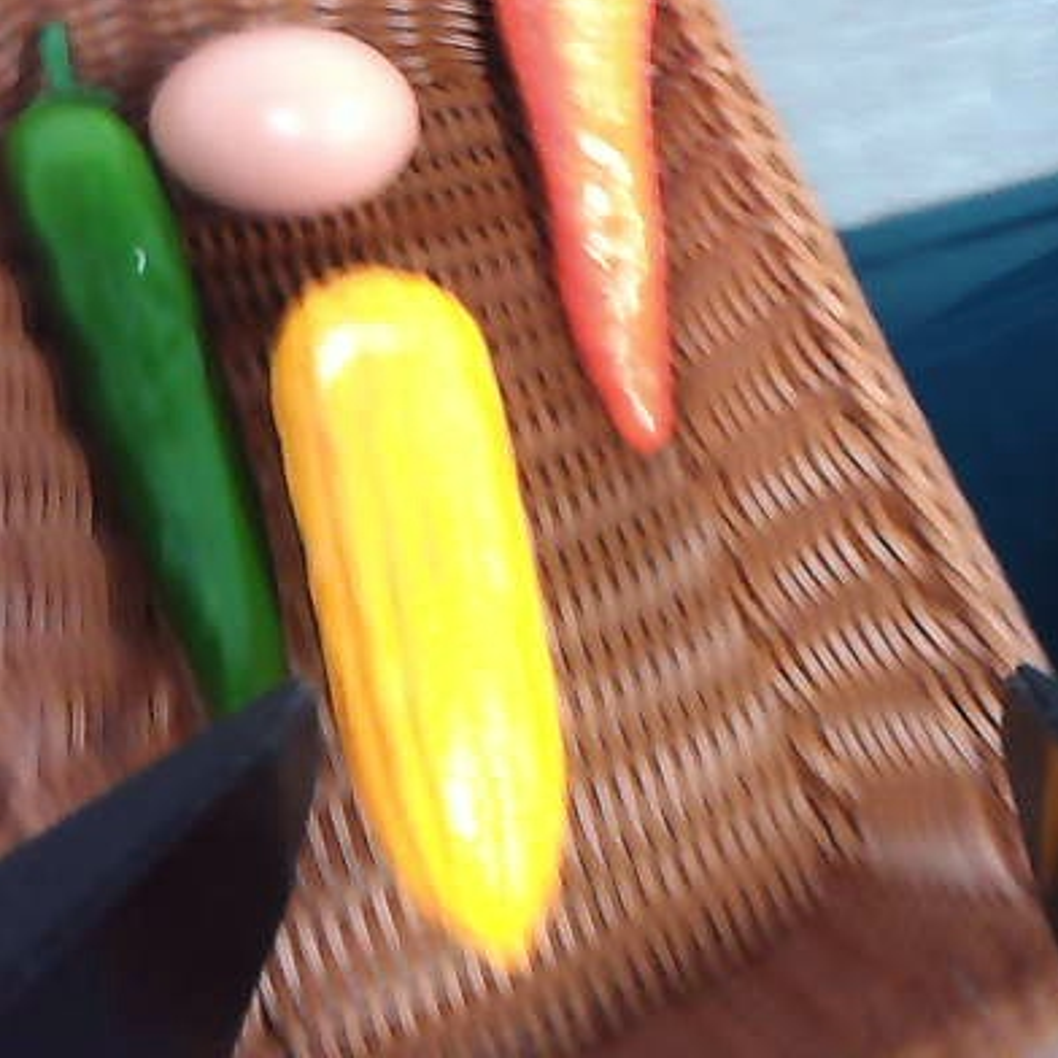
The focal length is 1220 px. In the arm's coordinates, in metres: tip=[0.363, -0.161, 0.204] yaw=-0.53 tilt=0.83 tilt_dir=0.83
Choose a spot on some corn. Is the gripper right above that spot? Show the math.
Corn: pixel (422, 587)
Where the gripper would land: (524, 848)
Gap right in the image ≈ -0.023 m
Gap up in the image ≈ 0.048 m
Image right, in the arm's axes = (cos(yaw), sin(yaw)) = (cos(-0.53), sin(-0.53)) = (0.863, -0.506)
Image up, in the arm's axes = (-sin(yaw), cos(yaw)) = (0.506, 0.863)
Move = gap right × image right + gap up × image up = -0.023 × (0.863, -0.506) + 0.048 × (0.506, 0.863) = (0.004, 0.053) m
New position = tip + move = (0.363, -0.161) + (0.004, 0.053) = (0.367, -0.108) m
Distance to move = √(0.004² + 0.053²) = 0.053 m
Lined up (within 0.02 m)? 0.053 ≥ 0.02, so no
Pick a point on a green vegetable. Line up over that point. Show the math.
Green vegetable: pixel (147, 398)
Where the gripper would land: (524, 848)
Gap right in the image ≈ -0.083 m
Gap up in the image ≈ 0.090 m
Image right, in the arm's axes = (cos(yaw), sin(yaw)) = (cos(-0.53), sin(-0.53)) = (0.863, -0.506)
Image up, in the arm's axes = (-sin(yaw), cos(yaw)) = (0.506, 0.863)
Move = gap right × image right + gap up × image up = -0.083 × (0.863, -0.506) + 0.090 × (0.506, 0.863) = (-0.026, 0.120) m
New position = tip + move = (0.363, -0.161) + (-0.026, 0.120) = (0.337, -0.041) m
Distance to move = √((-0.026)² + 0.120²) = 0.123 m
Lined up to begin with (within 0.02 m)? 0.123 ≥ 0.02, so no
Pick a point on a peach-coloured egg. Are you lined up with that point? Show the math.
Peach-coloured egg: pixel (287, 117)
Where the gripper would land: (524, 848)
Gap right in the image ≈ -0.062 m
Gap up in the image ≈ 0.156 m
Image right, in the arm's axes = (cos(yaw), sin(yaw)) = (cos(-0.53), sin(-0.53)) = (0.863, -0.506)
Image up, in the arm's axes = (-sin(yaw), cos(yaw)) = (0.506, 0.863)
Move = gap right × image right + gap up × image up = -0.062 × (0.863, -0.506) + 0.156 × (0.506, 0.863) = (0.025, 0.166) m
New position = tip + move = (0.363, -0.161) + (0.025, 0.166) = (0.388, 0.005) m
Distance to move = √(0.025² + 0.166²) = 0.168 m
Lined up (within 0.02 m)? 0.168 ≥ 0.02, so no
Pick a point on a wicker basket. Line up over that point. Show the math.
Wicker basket: pixel (835, 576)
Where the gripper would land: (524, 848)
Gap right in the image ≈ 0.070 m
Gap up in the image ≈ 0.062 m
Image right, in the arm's axes = (cos(yaw), sin(yaw)) = (cos(-0.53), sin(-0.53)) = (0.863, -0.506)
Image up, in the arm's axes = (-sin(yaw), cos(yaw)) = (0.506, 0.863)
Move = gap right × image right + gap up × image up = 0.070 × (0.863, -0.506) + 0.062 × (0.506, 0.863) = (0.092, 0.018) m
New position = tip + move = (0.363, -0.161) + (0.092, 0.018) = (0.455, -0.143) m
Distance to move = √(0.092² + 0.018²) = 0.094 m
Lined up to begin with (within 0.02 m)? 0.094 ≥ 0.02, so no
